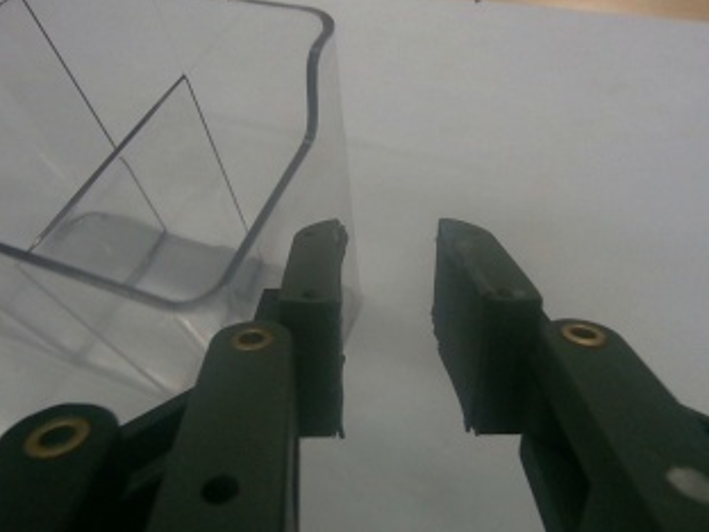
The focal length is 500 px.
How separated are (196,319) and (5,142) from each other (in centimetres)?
9.8

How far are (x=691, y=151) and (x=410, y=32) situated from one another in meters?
0.150

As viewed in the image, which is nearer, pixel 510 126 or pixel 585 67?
pixel 510 126

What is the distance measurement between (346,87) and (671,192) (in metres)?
0.151

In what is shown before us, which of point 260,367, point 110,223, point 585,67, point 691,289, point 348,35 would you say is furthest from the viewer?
point 348,35

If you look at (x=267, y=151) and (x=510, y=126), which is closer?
(x=267, y=151)

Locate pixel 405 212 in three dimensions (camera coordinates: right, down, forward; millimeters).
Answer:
(20, -21, 197)

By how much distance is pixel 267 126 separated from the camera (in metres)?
0.128

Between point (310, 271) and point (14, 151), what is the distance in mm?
106

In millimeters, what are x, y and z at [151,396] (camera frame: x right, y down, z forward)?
(-66, 43, 160)

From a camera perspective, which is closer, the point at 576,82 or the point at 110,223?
the point at 110,223

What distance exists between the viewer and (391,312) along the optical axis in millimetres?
172

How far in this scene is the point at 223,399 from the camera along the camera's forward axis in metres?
0.061

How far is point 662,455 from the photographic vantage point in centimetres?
5.1

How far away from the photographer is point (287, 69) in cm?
10.9

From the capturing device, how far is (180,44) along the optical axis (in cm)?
11.5

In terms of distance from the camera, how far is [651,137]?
21.2 centimetres

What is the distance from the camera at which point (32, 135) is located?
0.138m

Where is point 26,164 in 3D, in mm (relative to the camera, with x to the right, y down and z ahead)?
(-95, -29, 141)

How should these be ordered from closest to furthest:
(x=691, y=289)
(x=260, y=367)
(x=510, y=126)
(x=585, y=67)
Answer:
1. (x=260, y=367)
2. (x=691, y=289)
3. (x=510, y=126)
4. (x=585, y=67)

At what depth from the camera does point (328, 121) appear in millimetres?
100

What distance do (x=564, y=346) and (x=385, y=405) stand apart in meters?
0.092

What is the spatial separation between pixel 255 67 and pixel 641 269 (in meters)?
0.148
